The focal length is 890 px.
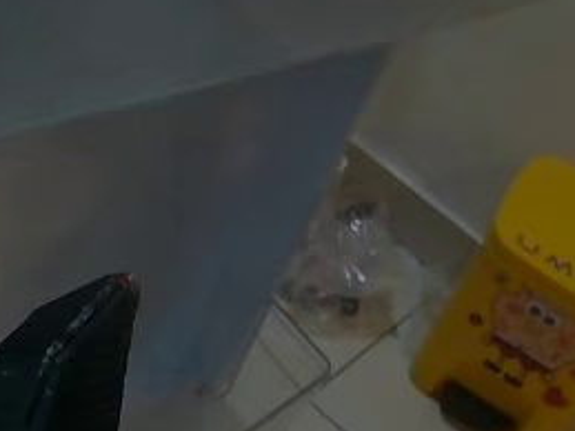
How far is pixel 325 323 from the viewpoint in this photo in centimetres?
114.9

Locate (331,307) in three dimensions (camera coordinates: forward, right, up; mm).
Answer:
(1147, 59, -119)

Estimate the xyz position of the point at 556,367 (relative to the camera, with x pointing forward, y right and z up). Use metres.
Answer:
(1.003, 0.310, -0.175)

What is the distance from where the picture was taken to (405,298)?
49.06 inches

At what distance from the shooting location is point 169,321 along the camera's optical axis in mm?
618

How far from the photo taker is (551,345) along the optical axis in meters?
0.99

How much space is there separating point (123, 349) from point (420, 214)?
47.21 inches

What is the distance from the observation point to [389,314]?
1.21 meters

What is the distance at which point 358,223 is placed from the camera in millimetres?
1200

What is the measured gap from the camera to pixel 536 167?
108.4 centimetres

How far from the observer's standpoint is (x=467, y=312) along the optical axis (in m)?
1.04

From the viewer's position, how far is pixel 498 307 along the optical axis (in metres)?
1.01

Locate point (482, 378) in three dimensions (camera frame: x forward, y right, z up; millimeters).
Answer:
(1068, 239, -199)
